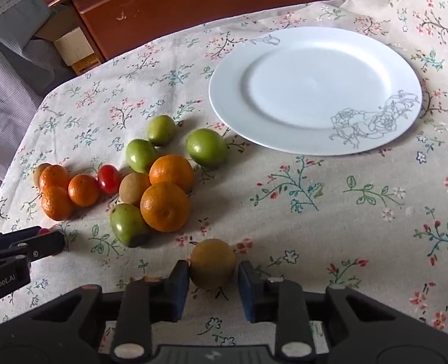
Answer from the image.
In this image, the depth of the white plate at (388, 59) is roughly twenty-four centimetres.
In this image, the depth of the brown longan at (213, 263) is roughly fourteen centimetres.
The nearer to the camera, of the surface at (96, 114) and the surface at (265, 268), is the surface at (265, 268).
